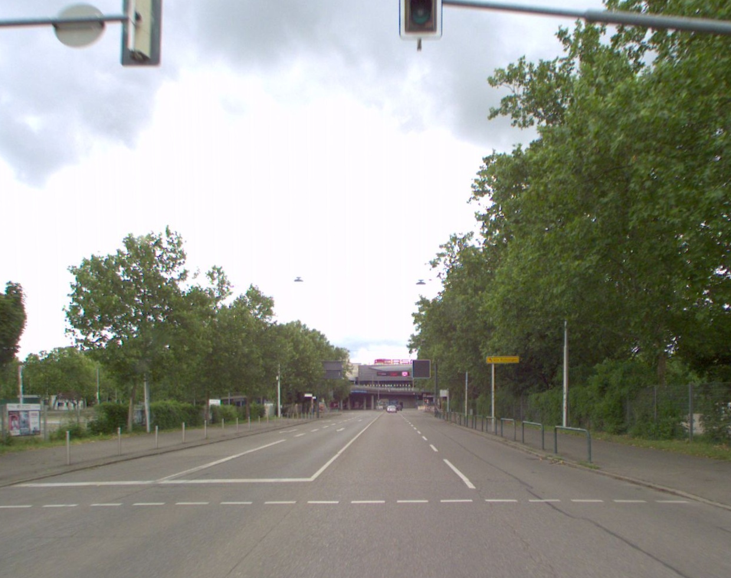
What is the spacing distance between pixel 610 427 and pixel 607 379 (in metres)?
2.43

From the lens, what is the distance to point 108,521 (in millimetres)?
7582

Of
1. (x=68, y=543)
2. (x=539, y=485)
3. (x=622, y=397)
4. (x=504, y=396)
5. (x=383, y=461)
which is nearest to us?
(x=68, y=543)

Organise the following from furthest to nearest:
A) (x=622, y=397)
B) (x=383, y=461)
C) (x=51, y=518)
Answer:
(x=622, y=397) → (x=383, y=461) → (x=51, y=518)

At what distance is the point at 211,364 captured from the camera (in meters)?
39.3

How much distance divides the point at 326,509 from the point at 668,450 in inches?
504

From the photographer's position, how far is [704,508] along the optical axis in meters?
7.90

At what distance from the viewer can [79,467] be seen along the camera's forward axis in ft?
48.3

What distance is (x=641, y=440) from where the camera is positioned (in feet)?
63.2

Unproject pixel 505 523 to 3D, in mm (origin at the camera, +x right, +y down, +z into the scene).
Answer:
(1803, 2958, 6875)

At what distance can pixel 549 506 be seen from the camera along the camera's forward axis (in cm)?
797

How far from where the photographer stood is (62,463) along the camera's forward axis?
1529 cm

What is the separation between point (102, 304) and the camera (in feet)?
82.0

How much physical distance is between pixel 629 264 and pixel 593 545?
10.8 m

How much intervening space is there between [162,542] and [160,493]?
14.2ft

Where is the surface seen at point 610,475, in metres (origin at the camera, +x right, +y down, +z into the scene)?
(5.38, 4.00, 11.77)

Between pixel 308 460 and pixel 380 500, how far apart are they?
24.2 feet

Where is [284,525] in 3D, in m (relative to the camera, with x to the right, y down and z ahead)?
(-1.05, 2.99, 7.00)

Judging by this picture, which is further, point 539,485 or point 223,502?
point 539,485

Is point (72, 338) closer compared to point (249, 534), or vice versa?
point (249, 534)

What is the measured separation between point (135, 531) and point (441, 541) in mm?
3803

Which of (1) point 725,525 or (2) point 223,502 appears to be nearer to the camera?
(1) point 725,525

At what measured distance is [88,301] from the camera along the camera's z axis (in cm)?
2641
